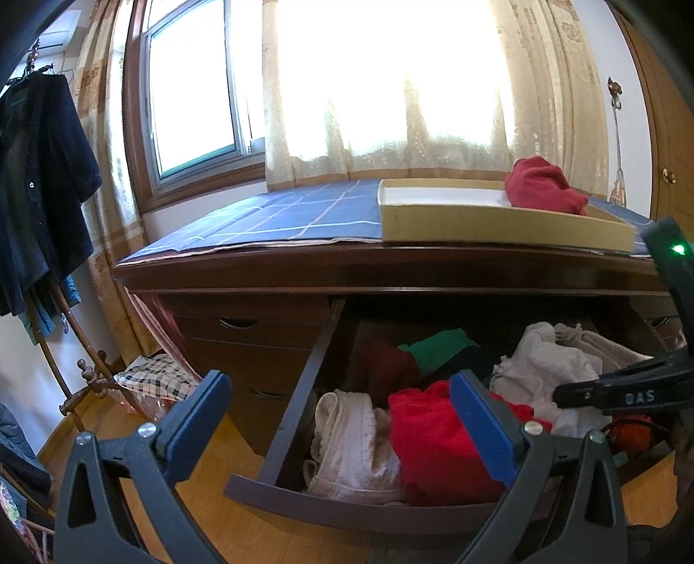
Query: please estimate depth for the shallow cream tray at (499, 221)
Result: Looks like 0.182 meters.
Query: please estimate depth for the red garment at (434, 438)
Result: Looks like 0.127 meters.
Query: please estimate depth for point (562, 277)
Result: Looks like 0.191 meters.
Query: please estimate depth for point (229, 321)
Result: Looks like 0.377 meters.
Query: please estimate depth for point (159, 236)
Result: Looks like 1.051 meters.
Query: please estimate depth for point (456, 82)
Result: Looks like 0.491 meters.
